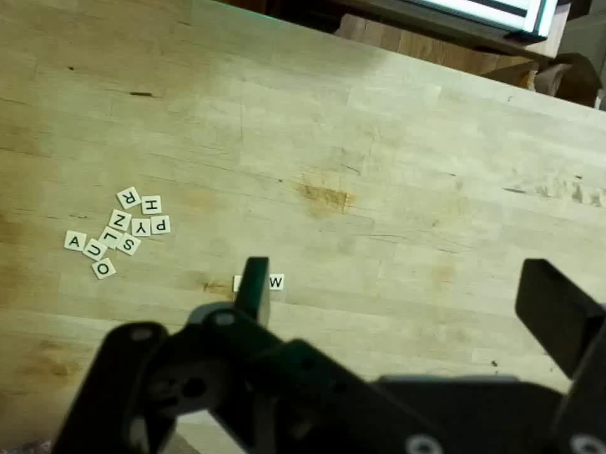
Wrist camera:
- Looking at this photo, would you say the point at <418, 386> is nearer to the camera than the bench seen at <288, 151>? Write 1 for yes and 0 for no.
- 1
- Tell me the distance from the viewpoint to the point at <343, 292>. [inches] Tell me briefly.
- The z-distance from the camera to the point at <343, 292> is 21.8 inches.
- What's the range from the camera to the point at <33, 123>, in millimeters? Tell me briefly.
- Measured from the camera, the point at <33, 123> is 453 millimeters away.
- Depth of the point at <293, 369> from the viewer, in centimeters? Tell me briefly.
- Measured from the camera, the point at <293, 369> is 8.9 centimeters away.
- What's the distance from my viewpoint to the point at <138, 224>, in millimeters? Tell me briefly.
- The point at <138, 224> is at a depth of 489 millimeters.
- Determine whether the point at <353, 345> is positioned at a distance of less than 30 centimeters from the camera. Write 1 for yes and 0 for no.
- 0
